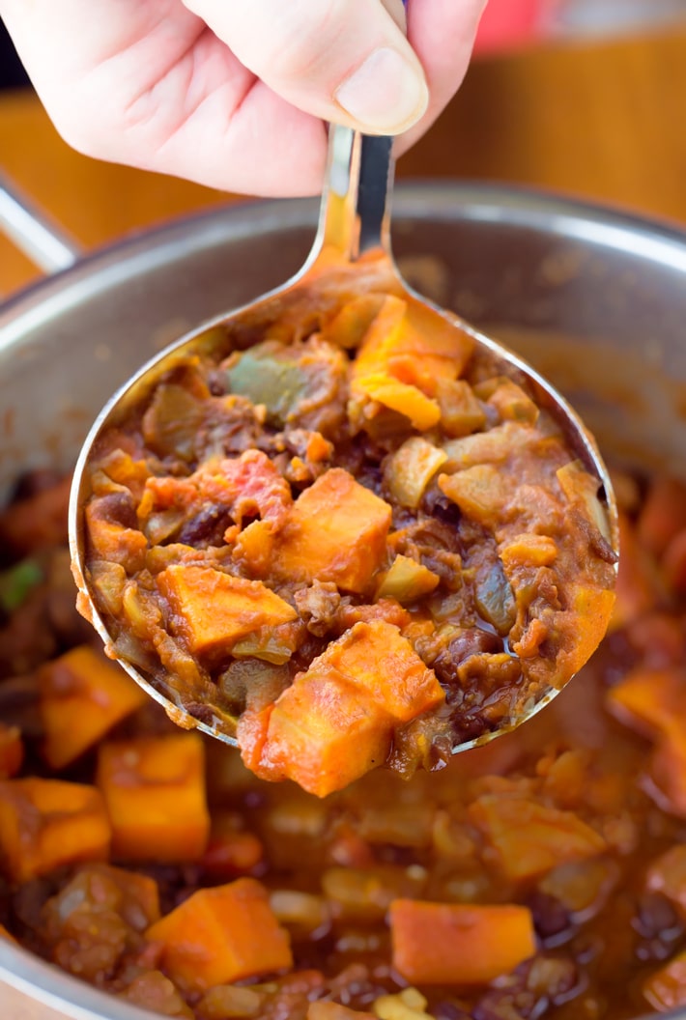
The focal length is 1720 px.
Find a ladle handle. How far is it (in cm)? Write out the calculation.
Pixel: (356, 196)
Edge pixels: (346, 261), (363, 134)
Size in the image = sqrt((363 - 346)^2 + (261 - 134)^2) = 128 px
Actual size: about 2.3 cm
Distance from the camera = focal length * actual size / size in the image = 1720 * 2.3 / 128 = 30.9 cm
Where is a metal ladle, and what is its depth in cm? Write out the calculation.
Pixel: (329, 248)
Edge pixels: (121, 661), (391, 141)
Size in the image = sqrt((391 - 121)^2 + (661 - 141)^2) = 586 px
Actual size: about 10.6 cm
Distance from the camera = focal length * actual size / size in the image = 1720 * 10.6 / 586 = 31.1 cm
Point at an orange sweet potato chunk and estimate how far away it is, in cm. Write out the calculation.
Pixel: (340, 710)
Edge pixels: (258, 773), (417, 655)
Size in the image = sqrt((417 - 258)^2 + (773 - 655)^2) = 198 px
Actual size: about 3.2 cm
Distance from the camera = focal length * actual size / size in the image = 1720 * 3.2 / 198 = 27.8 cm
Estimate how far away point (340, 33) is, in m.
0.262
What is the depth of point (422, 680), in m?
0.272
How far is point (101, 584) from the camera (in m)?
0.281
